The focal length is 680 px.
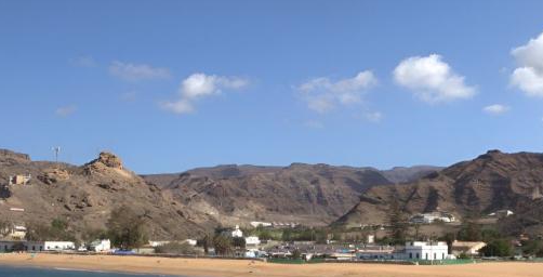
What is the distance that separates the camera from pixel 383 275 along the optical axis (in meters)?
70.9

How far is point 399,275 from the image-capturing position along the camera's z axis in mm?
70029

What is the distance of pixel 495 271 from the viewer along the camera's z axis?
70.6 m

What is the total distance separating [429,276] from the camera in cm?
6729
